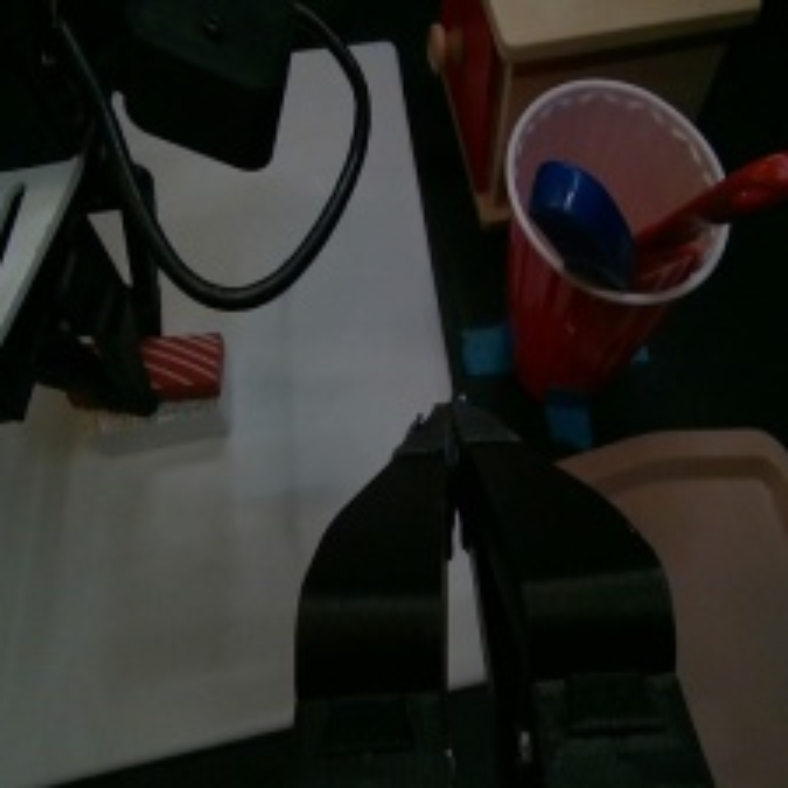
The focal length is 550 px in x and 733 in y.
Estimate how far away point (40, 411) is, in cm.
29.5
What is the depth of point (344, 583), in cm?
7.5
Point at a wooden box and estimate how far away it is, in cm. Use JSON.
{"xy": [530, 5], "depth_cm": 28.7}
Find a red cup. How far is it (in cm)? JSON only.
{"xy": [569, 334], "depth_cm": 25.9}
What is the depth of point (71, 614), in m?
0.258
